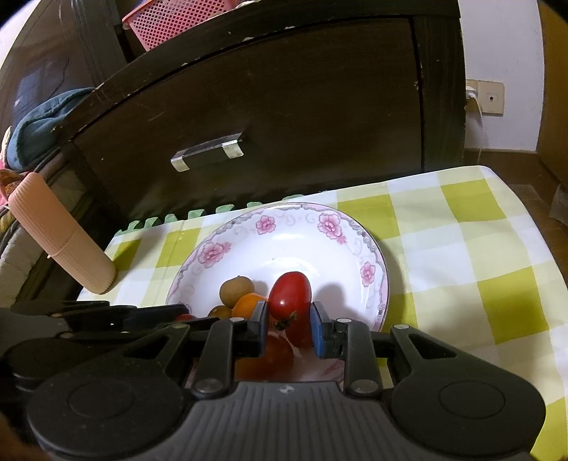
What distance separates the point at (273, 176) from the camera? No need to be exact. 12 inches.
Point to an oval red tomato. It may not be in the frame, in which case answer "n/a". (289, 300)
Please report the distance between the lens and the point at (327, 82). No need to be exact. 8 inches.
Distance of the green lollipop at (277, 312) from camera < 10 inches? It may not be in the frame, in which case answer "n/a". n/a
